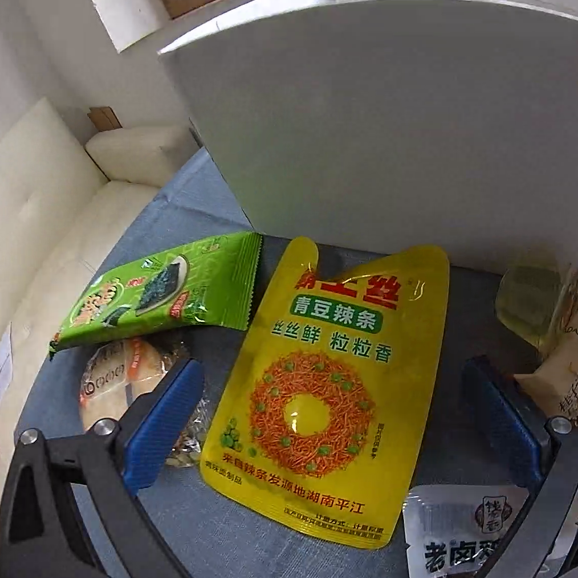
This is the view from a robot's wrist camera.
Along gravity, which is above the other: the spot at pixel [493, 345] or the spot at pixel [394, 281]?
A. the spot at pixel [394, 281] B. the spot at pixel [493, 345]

A

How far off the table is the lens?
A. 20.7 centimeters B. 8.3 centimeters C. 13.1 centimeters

C

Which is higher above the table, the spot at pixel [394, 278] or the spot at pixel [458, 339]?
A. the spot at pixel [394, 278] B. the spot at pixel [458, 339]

A

